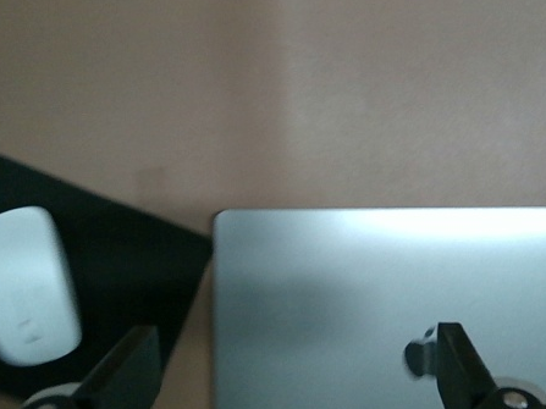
**How big is the sideways gap from the hand to the white mouse, and which way, in meters?**
Left by 0.204 m

**How far forward until the jaws are level with the white mouse, in meters?**
0.159 m

